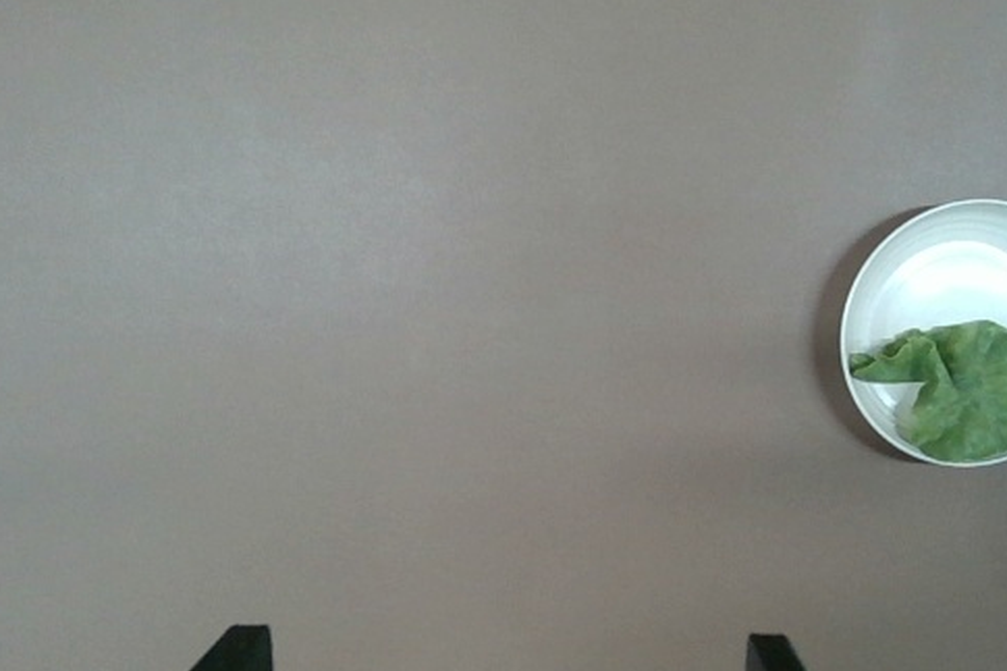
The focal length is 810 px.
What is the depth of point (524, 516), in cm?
63.0
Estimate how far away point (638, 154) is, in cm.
59.6
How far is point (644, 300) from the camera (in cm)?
60.9
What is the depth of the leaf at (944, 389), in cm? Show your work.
Physical span ≈ 10.2 cm
Opposite edges: (936, 328), (954, 462)
Span in pixels = √((954 − 936)² + (462 − 328)²) = 135 px
Distance from the camera = focal length × physical span ÷ span in pixels = 810 × 10.2 ÷ 135 = 61.2 cm
